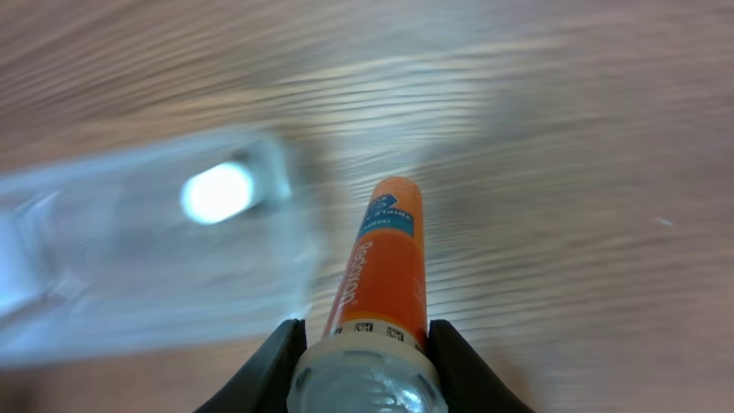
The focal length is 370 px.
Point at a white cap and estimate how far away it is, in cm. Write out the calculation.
Pixel: (362, 374)
Edge pixels: (295, 372), (436, 372)
Apparent size = 436 − 295 = 141 px
Actual size ≈ 2.8 cm
Distance = focal length × actual size ÷ apparent size = 370 × 2.8 ÷ 141 = 7.3 cm
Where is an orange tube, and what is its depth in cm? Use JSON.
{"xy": [379, 305], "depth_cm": 8.7}
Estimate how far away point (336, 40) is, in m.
0.30
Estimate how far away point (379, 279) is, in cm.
9.9
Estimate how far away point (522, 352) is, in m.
0.33
